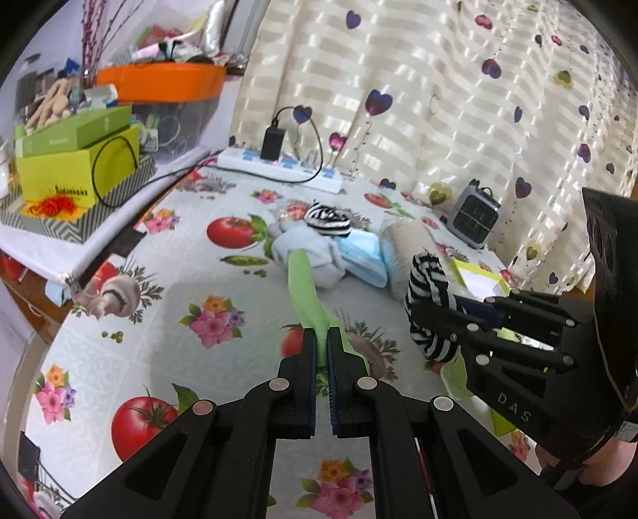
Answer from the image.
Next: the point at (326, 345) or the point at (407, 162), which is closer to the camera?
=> The point at (326, 345)
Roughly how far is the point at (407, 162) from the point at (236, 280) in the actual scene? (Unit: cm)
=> 51.7 cm
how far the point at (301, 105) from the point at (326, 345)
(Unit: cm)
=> 53.1 cm
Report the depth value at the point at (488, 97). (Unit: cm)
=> 39.8 cm
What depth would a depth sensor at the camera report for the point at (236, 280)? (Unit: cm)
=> 24.7 cm
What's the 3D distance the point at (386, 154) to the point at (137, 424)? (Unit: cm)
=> 65.2 cm
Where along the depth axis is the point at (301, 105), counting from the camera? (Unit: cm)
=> 45.5 cm
